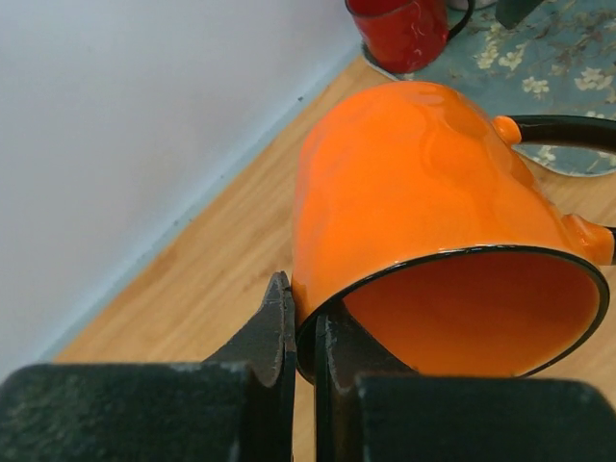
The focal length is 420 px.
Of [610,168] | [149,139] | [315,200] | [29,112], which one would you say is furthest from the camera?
[149,139]

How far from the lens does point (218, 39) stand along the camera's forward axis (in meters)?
0.430

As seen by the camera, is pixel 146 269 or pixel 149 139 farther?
pixel 146 269

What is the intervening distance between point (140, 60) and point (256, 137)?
6.38 inches

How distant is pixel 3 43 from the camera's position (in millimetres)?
337

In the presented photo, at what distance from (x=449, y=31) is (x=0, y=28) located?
407mm

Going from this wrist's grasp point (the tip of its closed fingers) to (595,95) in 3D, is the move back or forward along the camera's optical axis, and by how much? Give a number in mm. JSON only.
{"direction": "forward", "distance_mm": 201}

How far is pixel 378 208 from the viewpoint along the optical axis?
0.107 meters

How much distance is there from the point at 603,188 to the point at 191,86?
1.301 ft

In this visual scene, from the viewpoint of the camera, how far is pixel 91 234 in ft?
1.606

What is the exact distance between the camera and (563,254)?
3.80 inches

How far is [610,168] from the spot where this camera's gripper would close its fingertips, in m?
0.304

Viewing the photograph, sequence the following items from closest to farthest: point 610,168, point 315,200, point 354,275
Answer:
1. point 354,275
2. point 315,200
3. point 610,168

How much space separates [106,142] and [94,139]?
1.2cm

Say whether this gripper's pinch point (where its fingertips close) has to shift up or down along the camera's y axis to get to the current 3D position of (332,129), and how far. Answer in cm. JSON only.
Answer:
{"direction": "up", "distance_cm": 5.4}

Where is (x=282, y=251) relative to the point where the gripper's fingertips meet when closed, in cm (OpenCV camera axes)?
(-2.6, 0.3, 28.8)

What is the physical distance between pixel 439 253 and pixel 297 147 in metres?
0.406

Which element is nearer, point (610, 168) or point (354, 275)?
point (354, 275)

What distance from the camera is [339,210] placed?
0.115 m

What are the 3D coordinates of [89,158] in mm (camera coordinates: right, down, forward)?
(-228, -76, 433)

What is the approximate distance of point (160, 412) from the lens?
3.2 centimetres

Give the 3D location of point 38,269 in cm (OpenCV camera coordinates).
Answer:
(-31.2, 4.5, 48.0)

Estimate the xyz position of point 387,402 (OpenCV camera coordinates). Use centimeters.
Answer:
(0.6, 1.4, 3.3)

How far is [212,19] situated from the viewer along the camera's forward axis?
41.4 centimetres

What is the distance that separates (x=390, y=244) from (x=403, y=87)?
2.76 inches

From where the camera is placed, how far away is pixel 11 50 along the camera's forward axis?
34.2 centimetres

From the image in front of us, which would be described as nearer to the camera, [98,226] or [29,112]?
[29,112]
